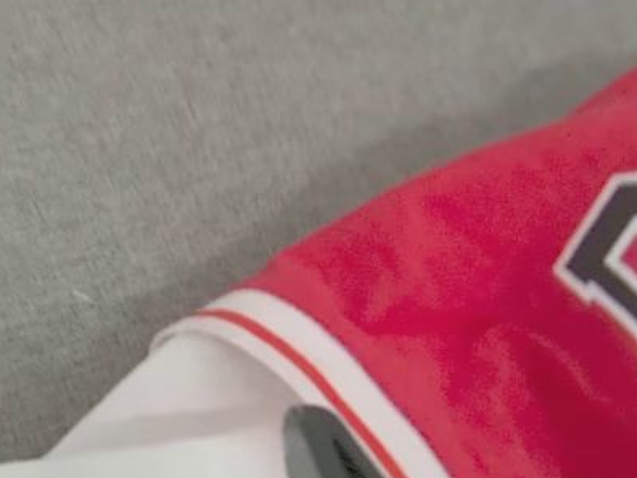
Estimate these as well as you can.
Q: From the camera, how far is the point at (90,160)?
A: Maybe 7.7 inches.
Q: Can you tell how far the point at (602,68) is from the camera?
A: The camera is 10.8 inches from the point at (602,68).
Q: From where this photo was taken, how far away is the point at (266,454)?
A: About 5.5 inches.
